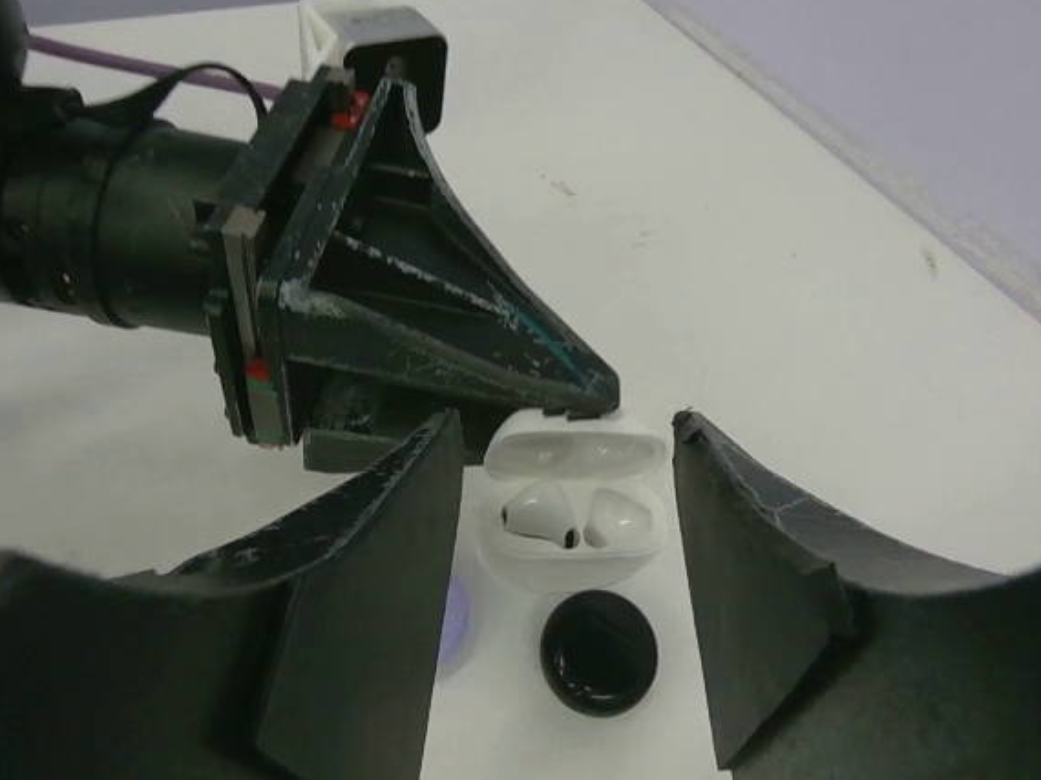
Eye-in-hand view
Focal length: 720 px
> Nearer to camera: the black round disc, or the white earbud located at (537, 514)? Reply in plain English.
It looks like the white earbud is nearer.
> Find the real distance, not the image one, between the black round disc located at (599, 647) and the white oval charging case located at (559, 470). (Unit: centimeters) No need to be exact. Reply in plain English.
Somewhere around 14cm.
